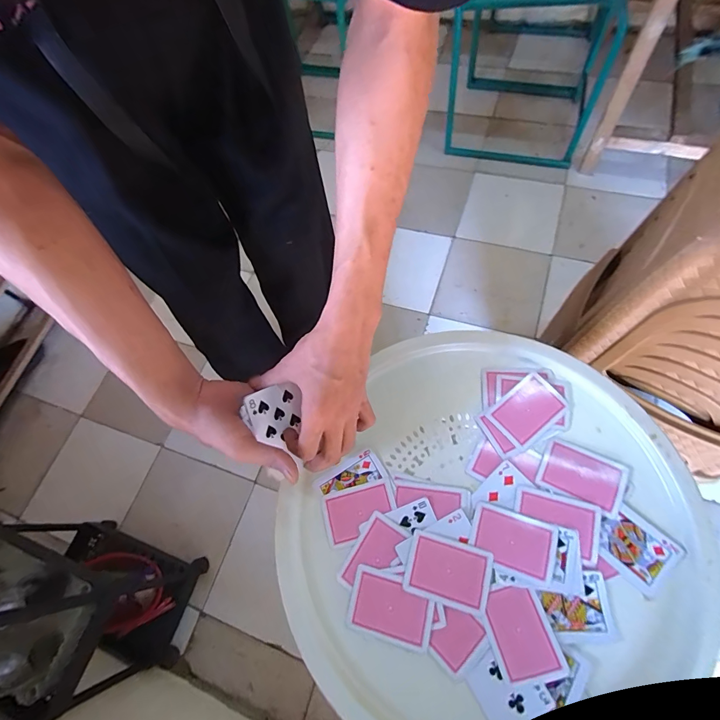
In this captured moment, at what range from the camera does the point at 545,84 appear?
1.425m

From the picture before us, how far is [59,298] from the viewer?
30.6 cm

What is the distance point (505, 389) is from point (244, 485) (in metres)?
0.738

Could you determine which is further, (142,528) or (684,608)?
(142,528)

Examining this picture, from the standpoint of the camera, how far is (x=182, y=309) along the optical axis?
1.760ft

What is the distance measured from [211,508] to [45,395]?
0.665 metres

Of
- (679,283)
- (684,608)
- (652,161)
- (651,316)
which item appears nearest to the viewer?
(684,608)

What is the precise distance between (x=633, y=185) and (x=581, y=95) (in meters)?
0.372

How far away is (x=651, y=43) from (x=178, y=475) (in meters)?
1.622

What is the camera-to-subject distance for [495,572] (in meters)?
0.396

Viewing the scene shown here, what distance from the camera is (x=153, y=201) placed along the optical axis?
435mm

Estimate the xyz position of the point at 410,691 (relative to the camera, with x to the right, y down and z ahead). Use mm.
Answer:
(50, 324, 367)

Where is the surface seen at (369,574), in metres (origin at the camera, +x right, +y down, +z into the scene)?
(0.011, 0.234, 0.409)

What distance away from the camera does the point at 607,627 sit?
368 mm

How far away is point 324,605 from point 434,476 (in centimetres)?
18.4

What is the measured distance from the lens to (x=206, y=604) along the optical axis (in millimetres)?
852

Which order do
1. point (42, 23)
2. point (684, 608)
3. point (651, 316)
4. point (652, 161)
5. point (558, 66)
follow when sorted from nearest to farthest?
point (42, 23)
point (684, 608)
point (651, 316)
point (652, 161)
point (558, 66)

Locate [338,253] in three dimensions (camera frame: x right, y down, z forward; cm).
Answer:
(-1.9, -9.4, 33.0)

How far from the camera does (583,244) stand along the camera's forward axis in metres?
1.130

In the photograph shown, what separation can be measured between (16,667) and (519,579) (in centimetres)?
75.1

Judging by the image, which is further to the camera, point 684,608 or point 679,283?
point 679,283

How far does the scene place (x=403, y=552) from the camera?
1.351 ft

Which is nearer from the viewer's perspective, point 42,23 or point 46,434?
point 42,23
